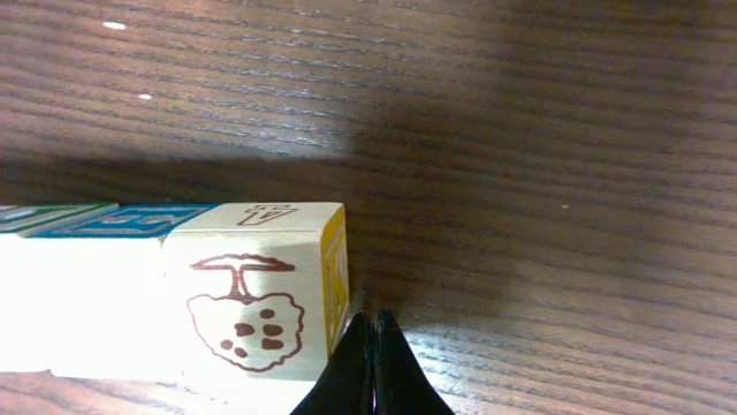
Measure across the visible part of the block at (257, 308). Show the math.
Real size ≈ 3.8 cm
Edges: (252, 204), (261, 378)
Apparent size = √((261 − 252)² + (378 − 204)²) = 174 px
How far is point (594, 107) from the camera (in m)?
0.083
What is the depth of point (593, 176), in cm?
8.6
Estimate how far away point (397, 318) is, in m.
0.099
